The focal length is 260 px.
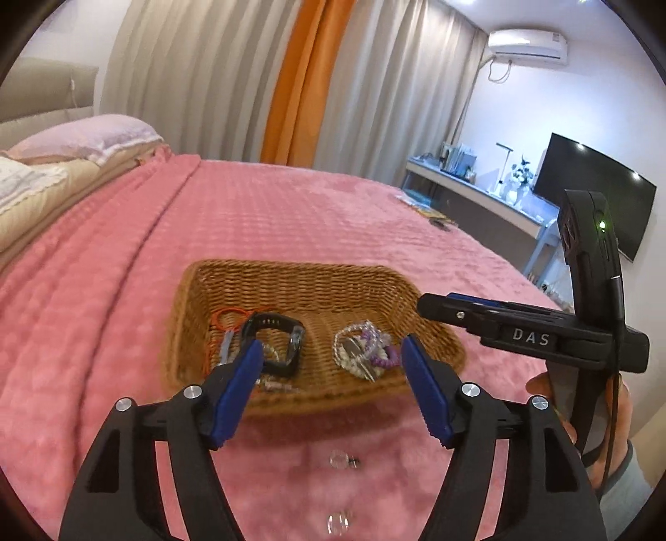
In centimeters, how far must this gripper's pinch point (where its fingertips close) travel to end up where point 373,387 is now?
8.3

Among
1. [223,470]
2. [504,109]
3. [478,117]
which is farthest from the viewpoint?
[478,117]

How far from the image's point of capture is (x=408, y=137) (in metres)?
1.984

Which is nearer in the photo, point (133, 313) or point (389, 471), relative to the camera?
point (389, 471)

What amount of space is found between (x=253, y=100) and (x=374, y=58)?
3.439 feet

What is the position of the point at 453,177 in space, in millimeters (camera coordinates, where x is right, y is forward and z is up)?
(887, 1637, 722)

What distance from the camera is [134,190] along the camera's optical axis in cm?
53.6

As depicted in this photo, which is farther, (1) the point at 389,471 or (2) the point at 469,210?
(2) the point at 469,210

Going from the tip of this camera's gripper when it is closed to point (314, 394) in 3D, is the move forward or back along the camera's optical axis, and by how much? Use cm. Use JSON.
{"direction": "forward", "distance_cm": 3.9}

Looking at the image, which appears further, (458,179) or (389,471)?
(458,179)

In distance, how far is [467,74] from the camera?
5.593ft

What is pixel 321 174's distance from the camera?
1256 mm

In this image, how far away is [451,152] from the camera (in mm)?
2021

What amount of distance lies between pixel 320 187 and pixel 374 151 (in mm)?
1270

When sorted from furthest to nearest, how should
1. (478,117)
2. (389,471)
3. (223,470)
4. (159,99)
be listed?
(478,117)
(159,99)
(389,471)
(223,470)

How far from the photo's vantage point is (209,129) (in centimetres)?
144.2

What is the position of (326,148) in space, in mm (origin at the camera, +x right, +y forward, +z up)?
(-48, 1855, 1004)

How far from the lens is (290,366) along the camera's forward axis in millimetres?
203

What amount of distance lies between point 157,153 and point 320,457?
4.013 ft

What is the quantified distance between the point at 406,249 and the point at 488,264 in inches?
13.29

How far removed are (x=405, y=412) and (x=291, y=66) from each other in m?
2.036

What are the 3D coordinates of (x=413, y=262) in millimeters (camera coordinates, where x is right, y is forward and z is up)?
(179, 547, 29)

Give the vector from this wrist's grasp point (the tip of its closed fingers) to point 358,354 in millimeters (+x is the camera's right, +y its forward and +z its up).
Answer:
(26, 116, -44)

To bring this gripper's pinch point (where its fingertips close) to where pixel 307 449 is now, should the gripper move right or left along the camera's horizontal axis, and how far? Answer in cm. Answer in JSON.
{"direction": "left", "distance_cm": 2.1}

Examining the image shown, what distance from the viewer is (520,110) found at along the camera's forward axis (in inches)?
54.95

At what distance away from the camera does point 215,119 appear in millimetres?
1415

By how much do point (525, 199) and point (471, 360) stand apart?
6.360 feet
